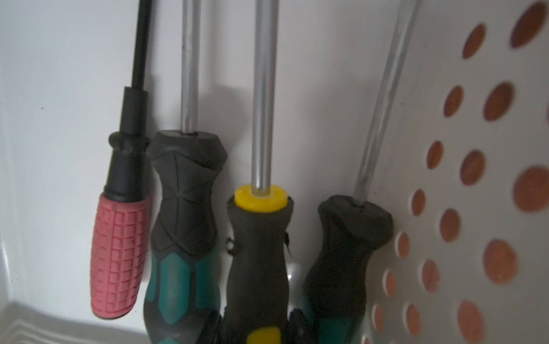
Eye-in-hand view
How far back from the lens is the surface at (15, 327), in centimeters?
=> 13.7 centimeters
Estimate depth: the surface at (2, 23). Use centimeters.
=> 9.8 centimeters
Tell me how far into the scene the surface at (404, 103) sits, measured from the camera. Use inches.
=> 3.7 inches
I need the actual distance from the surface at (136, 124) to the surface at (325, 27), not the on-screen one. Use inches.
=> 3.1 inches
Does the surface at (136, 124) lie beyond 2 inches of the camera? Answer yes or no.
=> Yes
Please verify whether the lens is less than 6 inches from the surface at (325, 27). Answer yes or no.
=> Yes
